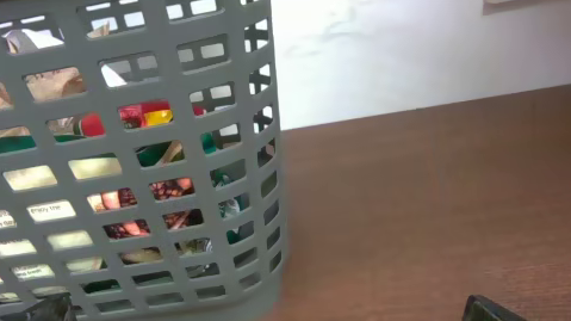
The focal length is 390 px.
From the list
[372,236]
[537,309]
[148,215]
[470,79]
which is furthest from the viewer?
[470,79]

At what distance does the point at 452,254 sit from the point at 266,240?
17.8cm

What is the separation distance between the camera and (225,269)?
0.820 ft

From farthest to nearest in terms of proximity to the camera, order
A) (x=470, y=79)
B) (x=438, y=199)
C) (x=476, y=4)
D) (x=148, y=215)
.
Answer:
(x=470, y=79) → (x=476, y=4) → (x=438, y=199) → (x=148, y=215)

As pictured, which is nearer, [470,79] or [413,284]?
[413,284]

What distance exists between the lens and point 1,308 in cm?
25.4

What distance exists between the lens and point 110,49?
0.169 m

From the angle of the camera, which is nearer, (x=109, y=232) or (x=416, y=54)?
(x=109, y=232)

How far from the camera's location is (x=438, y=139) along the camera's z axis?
0.526 meters

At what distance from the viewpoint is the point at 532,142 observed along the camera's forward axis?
0.484 metres

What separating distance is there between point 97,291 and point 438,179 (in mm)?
360

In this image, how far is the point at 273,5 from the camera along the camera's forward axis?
540 mm

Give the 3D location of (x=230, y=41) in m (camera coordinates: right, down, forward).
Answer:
(-0.026, -0.056, 0.182)

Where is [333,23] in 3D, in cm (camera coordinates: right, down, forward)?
(6.7, -19.4, 55.7)

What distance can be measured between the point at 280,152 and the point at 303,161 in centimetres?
27.4

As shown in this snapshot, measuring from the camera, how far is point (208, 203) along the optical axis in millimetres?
220

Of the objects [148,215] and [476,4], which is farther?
[476,4]

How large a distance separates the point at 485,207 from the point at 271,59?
0.286 meters

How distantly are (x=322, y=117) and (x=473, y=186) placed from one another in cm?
27.0

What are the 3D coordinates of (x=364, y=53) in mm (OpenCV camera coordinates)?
(115, -158, 580)

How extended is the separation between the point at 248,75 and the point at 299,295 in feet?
0.655

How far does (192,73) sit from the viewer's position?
0.594 feet

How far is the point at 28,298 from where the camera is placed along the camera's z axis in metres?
0.250
